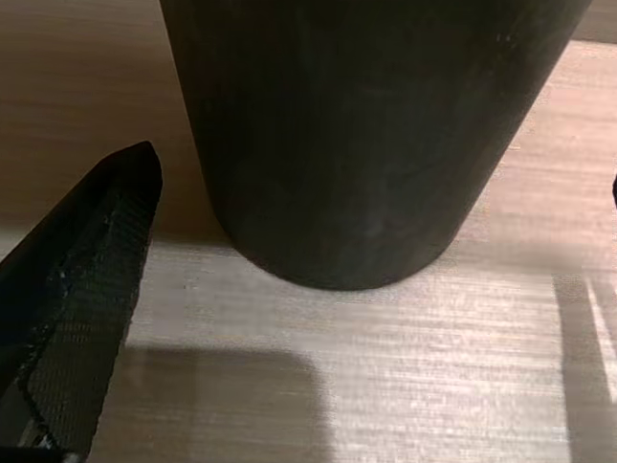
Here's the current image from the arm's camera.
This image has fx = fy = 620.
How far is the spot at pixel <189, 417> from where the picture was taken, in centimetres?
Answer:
around 11.1 centimetres
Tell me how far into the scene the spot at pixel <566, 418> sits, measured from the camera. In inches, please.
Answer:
around 4.5 inches
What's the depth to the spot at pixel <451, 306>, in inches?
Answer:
around 4.9 inches
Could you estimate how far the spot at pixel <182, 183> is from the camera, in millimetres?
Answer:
around 141 millimetres
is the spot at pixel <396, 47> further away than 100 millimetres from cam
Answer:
no
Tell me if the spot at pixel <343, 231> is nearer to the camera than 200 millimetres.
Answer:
yes
